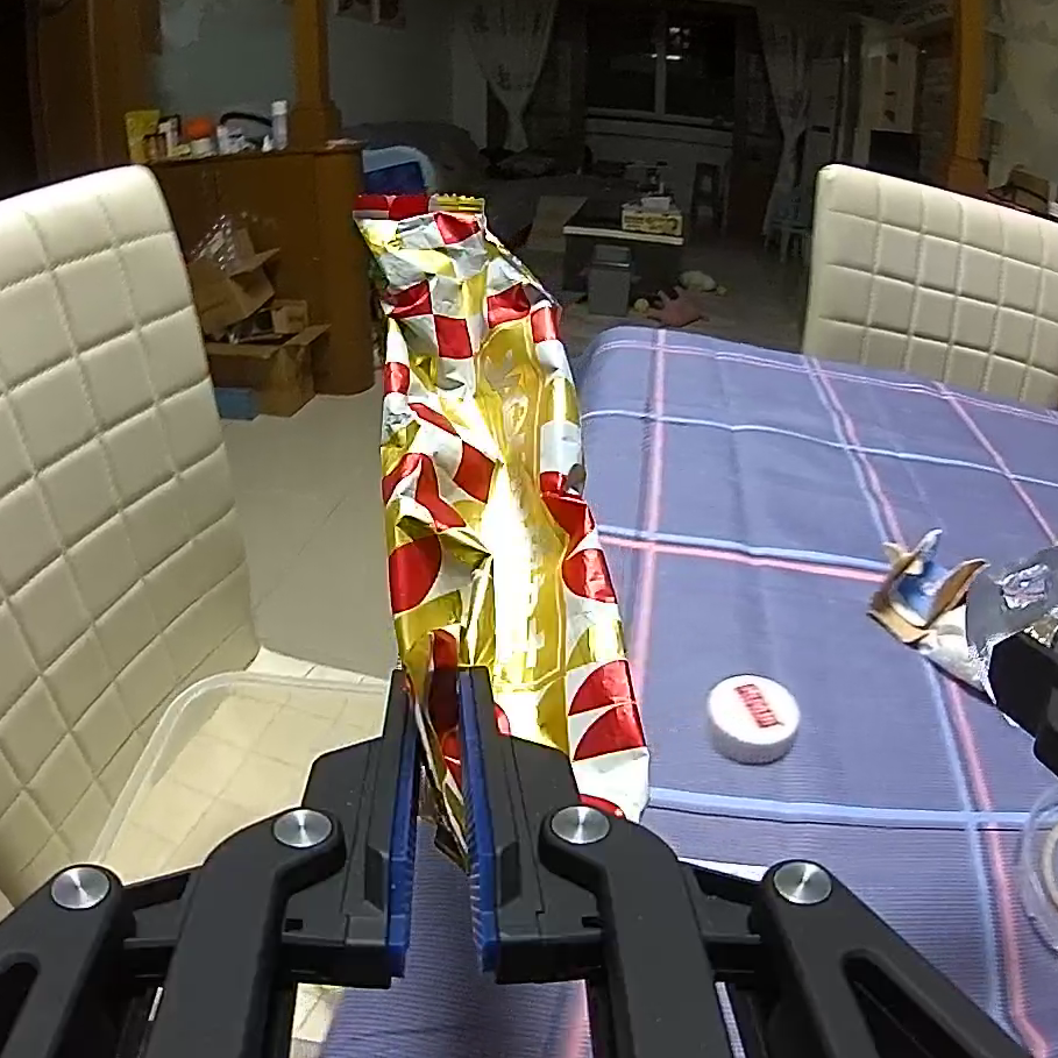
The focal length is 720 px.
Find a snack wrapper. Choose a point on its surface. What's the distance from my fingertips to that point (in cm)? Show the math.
Where the fingertips would meet: at (436, 693), depth: about 13.1 cm
Snack wrapper: at (498, 581), depth: about 14.7 cm
Forward = object depth - fingertip depth = 14.7 - 13.1 = 1.6 cm
Right of the fingertips: about 1.3 cm
Down from the fingertips: about -1.9 cm
Total distance = sqrt(forward^2 + right^2 + down^2) = sqrt(1.6^2 + 1.3^2 + (-1.9)^2) = 2.8 cm
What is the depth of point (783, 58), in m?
4.394
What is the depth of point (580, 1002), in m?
0.175
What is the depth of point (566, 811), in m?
0.080
